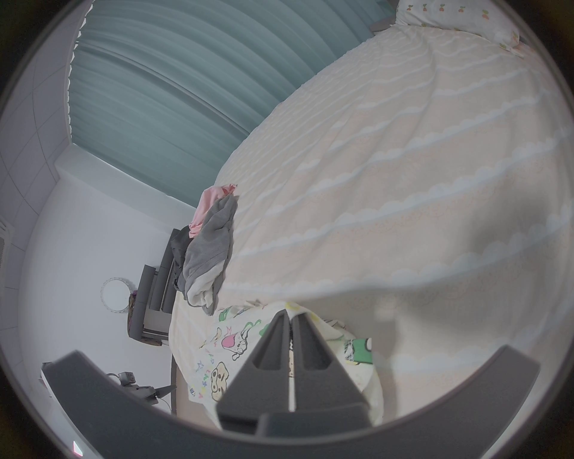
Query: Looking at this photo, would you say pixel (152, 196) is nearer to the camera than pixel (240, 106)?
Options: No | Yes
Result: No
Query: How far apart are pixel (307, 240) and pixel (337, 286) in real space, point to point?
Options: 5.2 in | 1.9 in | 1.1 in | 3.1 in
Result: 3.1 in
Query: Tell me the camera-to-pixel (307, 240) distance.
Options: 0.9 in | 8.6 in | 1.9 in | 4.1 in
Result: 8.6 in
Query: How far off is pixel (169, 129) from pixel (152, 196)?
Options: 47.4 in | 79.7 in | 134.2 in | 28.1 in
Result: 47.4 in
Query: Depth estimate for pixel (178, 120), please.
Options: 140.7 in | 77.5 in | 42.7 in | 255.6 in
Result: 42.7 in
